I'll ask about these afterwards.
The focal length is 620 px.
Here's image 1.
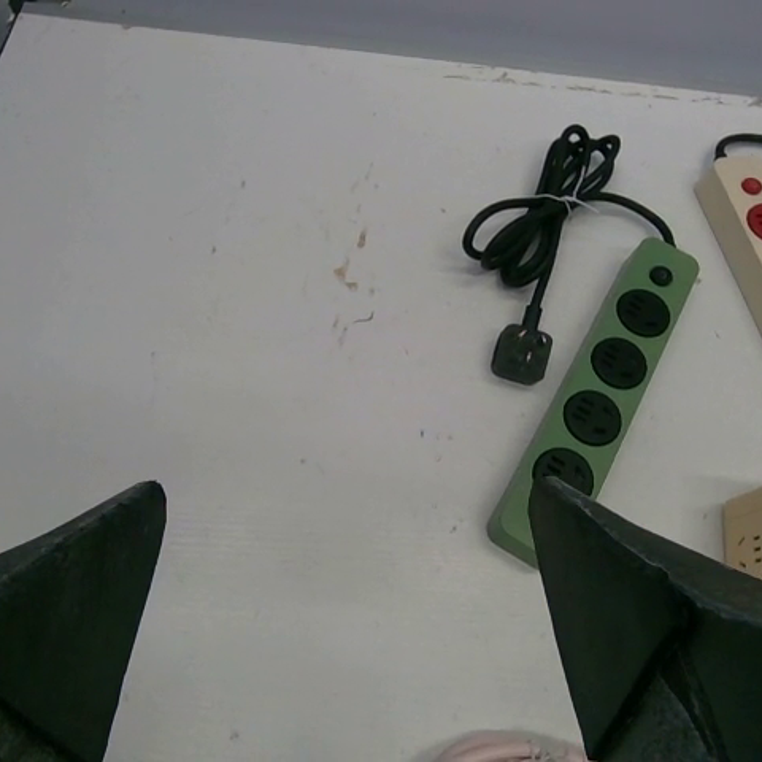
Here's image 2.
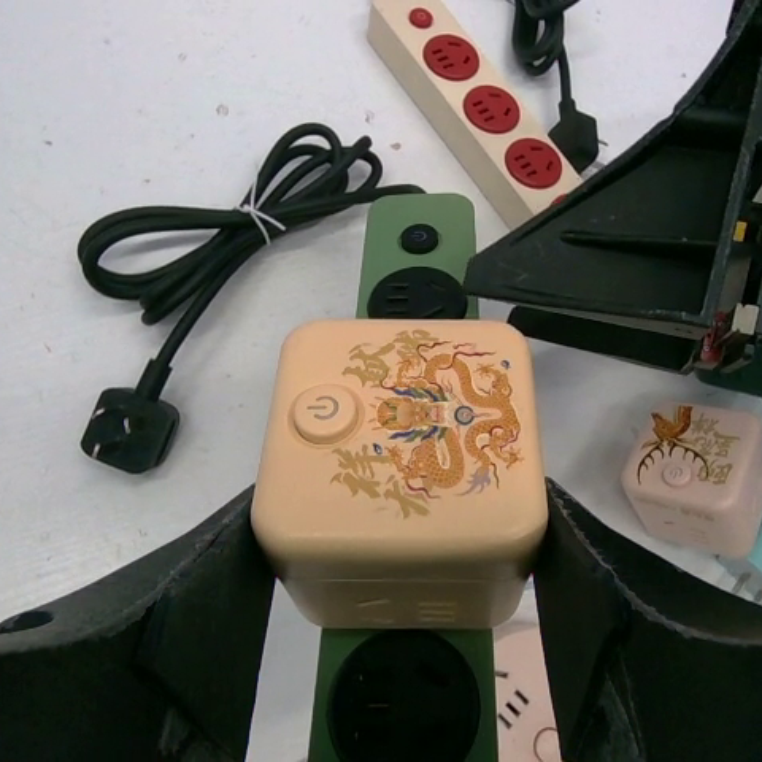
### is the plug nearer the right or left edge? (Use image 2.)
Right

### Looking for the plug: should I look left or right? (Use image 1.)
Right

